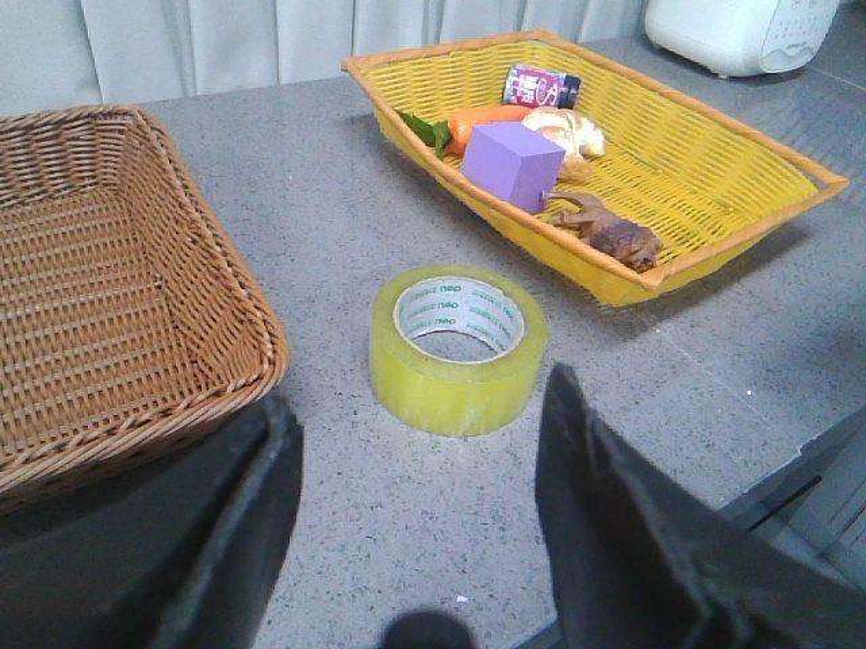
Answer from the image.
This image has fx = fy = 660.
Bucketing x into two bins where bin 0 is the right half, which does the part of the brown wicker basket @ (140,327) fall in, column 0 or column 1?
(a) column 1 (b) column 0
a
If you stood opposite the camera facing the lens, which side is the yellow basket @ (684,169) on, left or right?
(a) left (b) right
a
